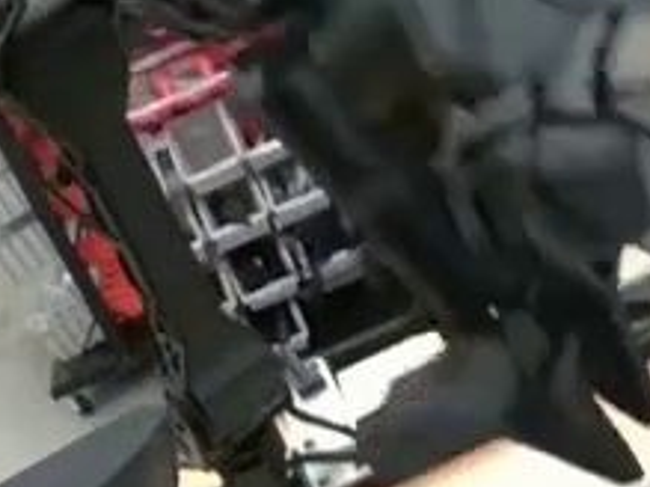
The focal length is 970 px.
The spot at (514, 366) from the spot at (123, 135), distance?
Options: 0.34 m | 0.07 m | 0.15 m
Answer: 0.34 m
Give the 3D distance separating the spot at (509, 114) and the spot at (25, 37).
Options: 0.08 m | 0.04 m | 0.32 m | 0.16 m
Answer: 0.32 m
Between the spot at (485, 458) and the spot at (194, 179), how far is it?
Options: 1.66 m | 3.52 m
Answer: 1.66 m
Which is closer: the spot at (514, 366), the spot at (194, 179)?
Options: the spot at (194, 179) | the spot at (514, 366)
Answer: the spot at (514, 366)
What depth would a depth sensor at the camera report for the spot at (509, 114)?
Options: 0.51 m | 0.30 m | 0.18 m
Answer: 0.30 m
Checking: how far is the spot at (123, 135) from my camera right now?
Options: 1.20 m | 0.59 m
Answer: 0.59 m
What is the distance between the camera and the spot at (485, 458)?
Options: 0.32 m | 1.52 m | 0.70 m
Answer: 0.70 m
